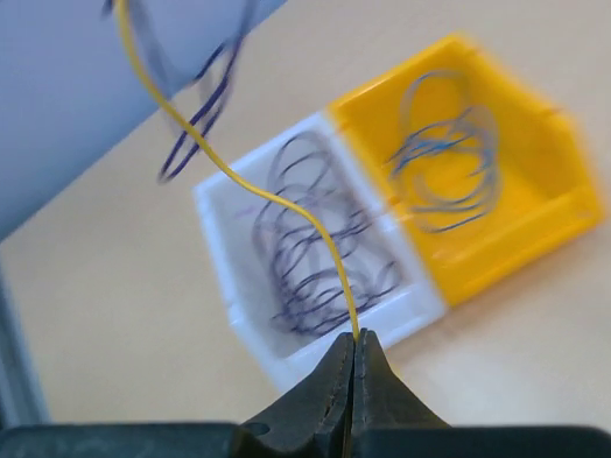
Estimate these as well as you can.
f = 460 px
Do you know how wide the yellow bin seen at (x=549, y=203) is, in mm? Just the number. 119
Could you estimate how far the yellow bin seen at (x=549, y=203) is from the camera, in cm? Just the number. 28.8
